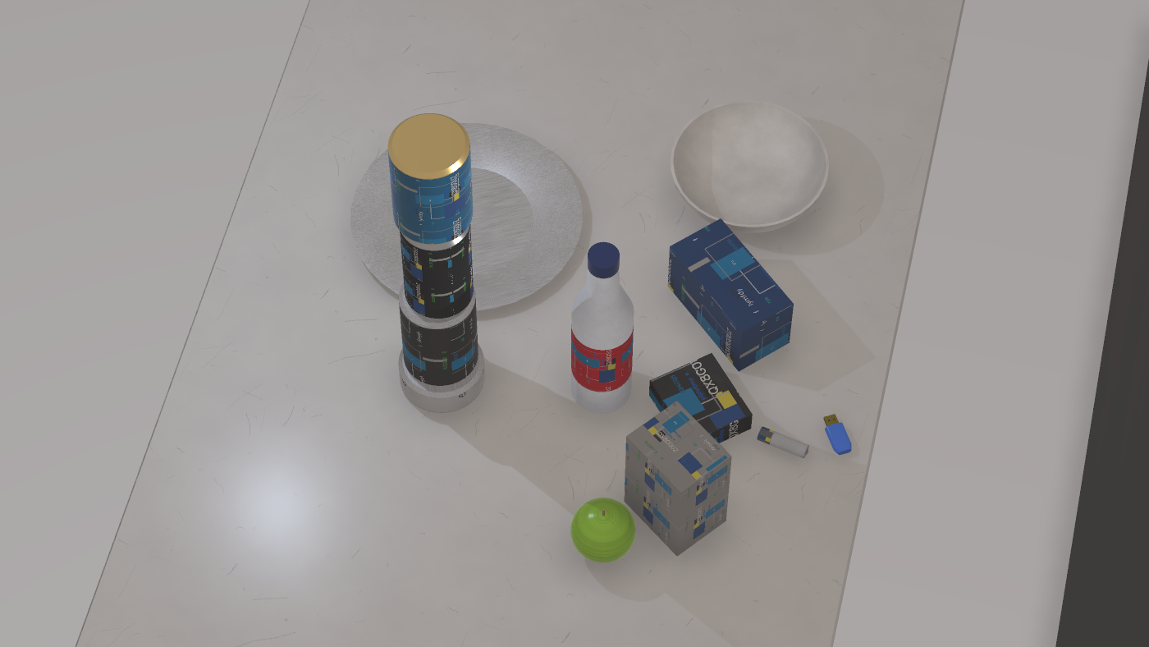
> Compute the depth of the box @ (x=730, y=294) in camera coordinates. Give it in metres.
Looks like 2.98 meters.
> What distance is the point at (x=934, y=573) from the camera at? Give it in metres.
The depth is 3.79 meters.
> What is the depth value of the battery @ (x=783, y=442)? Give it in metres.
The camera is 2.95 meters from the battery @ (x=783, y=442).
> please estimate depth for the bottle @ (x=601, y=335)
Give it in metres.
Depth: 2.87 meters.
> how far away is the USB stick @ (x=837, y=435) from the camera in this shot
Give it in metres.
It's roughly 2.96 meters from the lens.
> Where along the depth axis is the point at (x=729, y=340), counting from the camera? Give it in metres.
The depth is 2.99 meters.
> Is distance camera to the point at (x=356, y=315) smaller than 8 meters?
yes
